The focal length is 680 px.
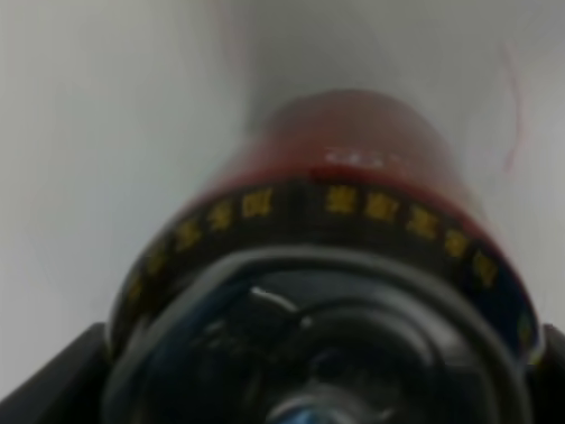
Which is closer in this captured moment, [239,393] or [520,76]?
[239,393]

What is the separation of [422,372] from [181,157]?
5.16 inches

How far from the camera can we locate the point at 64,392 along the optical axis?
94 millimetres

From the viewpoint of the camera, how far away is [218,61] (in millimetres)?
192

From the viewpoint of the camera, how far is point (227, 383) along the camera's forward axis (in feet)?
0.29

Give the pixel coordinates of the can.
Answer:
[335,193]

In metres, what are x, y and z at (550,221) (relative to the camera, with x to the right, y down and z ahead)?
(0.074, 0.003, 0.188)

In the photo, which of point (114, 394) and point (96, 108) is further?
point (96, 108)

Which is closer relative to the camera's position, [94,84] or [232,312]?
[232,312]

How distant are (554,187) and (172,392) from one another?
13.4 centimetres

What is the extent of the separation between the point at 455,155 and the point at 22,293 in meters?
0.14

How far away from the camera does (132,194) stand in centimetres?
20.8

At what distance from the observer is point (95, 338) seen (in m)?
0.11

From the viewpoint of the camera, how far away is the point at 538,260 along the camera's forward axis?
0.628 ft

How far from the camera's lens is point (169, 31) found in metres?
0.19

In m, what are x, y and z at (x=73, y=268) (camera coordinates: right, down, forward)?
(-0.066, 0.018, 0.218)

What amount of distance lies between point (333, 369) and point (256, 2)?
0.13 m

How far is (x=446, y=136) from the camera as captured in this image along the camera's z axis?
0.611 feet
